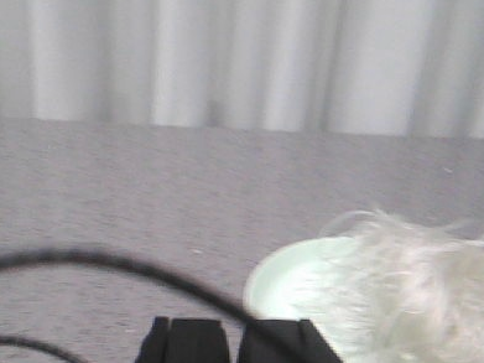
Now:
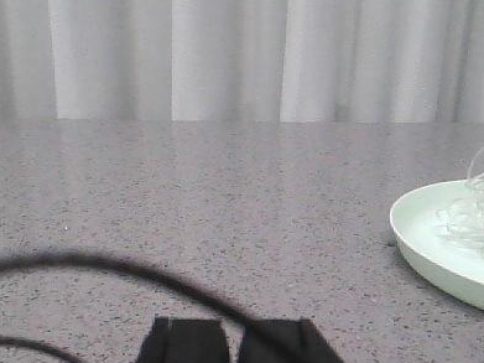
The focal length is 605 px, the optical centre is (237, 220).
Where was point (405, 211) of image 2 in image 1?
[262, 282]
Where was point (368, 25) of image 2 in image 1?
[241, 31]
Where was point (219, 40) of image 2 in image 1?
[85, 38]
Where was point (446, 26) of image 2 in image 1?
[316, 38]
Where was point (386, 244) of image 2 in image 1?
hidden
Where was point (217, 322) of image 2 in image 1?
on the gripper
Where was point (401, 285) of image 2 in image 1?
out of view
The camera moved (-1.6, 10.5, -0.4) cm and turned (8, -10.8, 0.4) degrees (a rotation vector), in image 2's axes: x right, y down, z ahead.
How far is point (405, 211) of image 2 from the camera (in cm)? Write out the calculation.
Same point in image 1: (262, 282)
Lens distortion: small
Without the rotation = (262, 282) rotated by (-8, 10.8, -0.4) degrees = (382, 372)
Shift in y = 372 - 211 = 161 px
Pixels from centre = 372 - 220 = 152 px
Depth = (focal length * move down - pixels from centre * move ahead) / shift = (605 * 10.5 - 152 * (-0.4)) / 161 = (6352.5 - (-60.8)) / 161 = 6413.3 / 161 = 39.8 cm
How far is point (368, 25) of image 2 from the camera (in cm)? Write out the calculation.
Same point in image 1: (241, 31)
Lens distortion: small
Without the rotation = (241, 31) rotated by (-8, 10.8, -0.4) degrees = (354, 118)
Shift in y = 118 - 25 = 93 px
Pixels from centre = 118 - 220 = -102 px
Depth = (focal length * move down - pixels from centre * move ahead) / shift = (605 * 10.5 - (-102) * (-0.4)) / 93 = (6352.5 - 40.8) / 93 = 6311.7 / 93 = 67.9 cm
